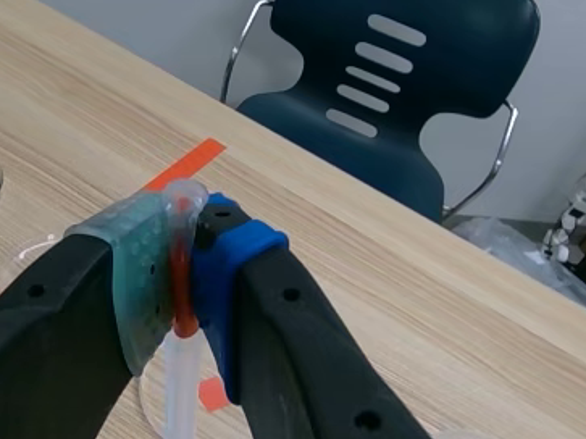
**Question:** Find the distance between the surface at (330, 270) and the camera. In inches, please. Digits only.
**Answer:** 20.2

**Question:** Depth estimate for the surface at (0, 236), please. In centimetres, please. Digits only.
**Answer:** 42.0

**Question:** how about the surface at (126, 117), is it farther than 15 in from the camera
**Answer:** Yes

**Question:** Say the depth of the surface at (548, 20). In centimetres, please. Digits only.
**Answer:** 144.4

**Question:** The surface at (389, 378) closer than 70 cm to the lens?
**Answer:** Yes

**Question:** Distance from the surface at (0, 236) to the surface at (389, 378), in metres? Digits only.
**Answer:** 0.288

